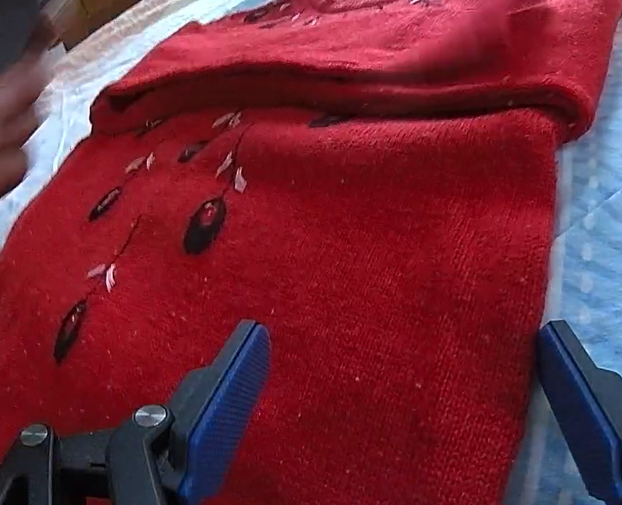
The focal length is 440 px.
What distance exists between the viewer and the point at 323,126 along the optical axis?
0.622 feet

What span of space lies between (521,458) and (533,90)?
129 mm

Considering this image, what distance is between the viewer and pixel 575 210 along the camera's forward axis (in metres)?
0.128

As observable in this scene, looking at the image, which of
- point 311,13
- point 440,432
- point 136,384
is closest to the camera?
point 440,432

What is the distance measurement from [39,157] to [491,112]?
0.435m

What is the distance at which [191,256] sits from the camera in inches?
7.13

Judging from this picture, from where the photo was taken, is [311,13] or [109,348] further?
[311,13]

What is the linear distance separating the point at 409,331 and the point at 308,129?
0.356ft

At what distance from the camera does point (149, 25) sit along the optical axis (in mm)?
618

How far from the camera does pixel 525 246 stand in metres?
0.121

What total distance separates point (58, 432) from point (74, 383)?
0.96 inches

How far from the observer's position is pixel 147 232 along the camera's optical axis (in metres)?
0.204

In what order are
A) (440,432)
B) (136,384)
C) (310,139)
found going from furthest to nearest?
(310,139), (136,384), (440,432)

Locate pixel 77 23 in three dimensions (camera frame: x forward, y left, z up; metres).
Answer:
(1.601, 1.114, 0.968)

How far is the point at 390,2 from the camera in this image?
30.9 centimetres

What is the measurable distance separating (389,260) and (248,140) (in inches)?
4.15

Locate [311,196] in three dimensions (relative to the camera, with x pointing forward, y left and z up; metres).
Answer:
(0.173, 0.000, 0.022)

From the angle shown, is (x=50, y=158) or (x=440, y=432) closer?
(x=440, y=432)

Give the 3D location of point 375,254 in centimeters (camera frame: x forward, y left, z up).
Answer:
(14.4, -2.1, -0.1)

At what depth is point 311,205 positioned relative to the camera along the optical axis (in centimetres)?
17.0

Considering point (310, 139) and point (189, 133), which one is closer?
point (310, 139)

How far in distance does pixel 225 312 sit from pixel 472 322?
0.085 meters

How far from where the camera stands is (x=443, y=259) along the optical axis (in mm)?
132
